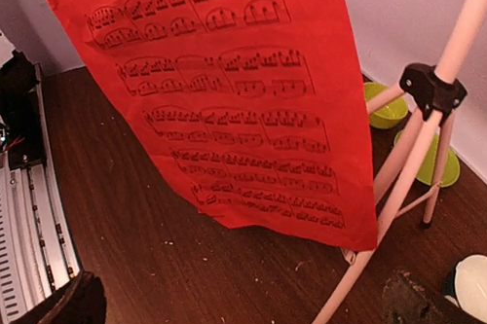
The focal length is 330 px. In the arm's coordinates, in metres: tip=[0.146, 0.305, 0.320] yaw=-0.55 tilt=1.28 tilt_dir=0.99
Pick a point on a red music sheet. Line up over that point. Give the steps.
Red music sheet: at (204, 15)
Where the gripper would land: below the picture
Offset right in the picture ≈ -0.022 m
Offset up in the picture ≈ 0.116 m
Picture right, in the arm's axes = (cos(yaw), sin(yaw)) = (cos(-0.55), sin(-0.55)) = (0.853, -0.523)
Picture up, in the arm's axes = (-sin(yaw), cos(yaw)) = (0.523, 0.853)
Move = offset right × picture right + offset up × picture up = -0.022 × (0.853, -0.523) + 0.116 × (0.523, 0.853) = (0.042, 0.110) m
New position = tip + move = (0.146, 0.305) + (0.042, 0.110) = (0.188, 0.415) m
Length of the move = √(0.042² + 0.110²) = 0.118 m
Already lined up (within 0.02 m)? 0.118 ≥ 0.02, so no
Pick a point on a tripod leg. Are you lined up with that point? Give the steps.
Tripod leg: at (424, 139)
Where the gripper would land: below the picture
Offset right in the picture ≈ 0.151 m
Offset up in the picture ≈ 0.131 m
Picture right, in the arm's axes = (cos(yaw), sin(yaw)) = (cos(-0.55), sin(-0.55)) = (0.853, -0.523)
Picture up, in the arm's axes = (-sin(yaw), cos(yaw)) = (0.523, 0.853)
Move = offset right × picture right + offset up × picture up = 0.151 × (0.853, -0.523) + 0.131 × (0.523, 0.853) = (0.197, 0.033) m
New position = tip + move = (0.146, 0.305) + (0.197, 0.033) = (0.343, 0.338) m
Length of the move = √(0.197² + 0.033²) = 0.200 m
Lined up (within 0.02 m)? 0.200 ≥ 0.02, so no
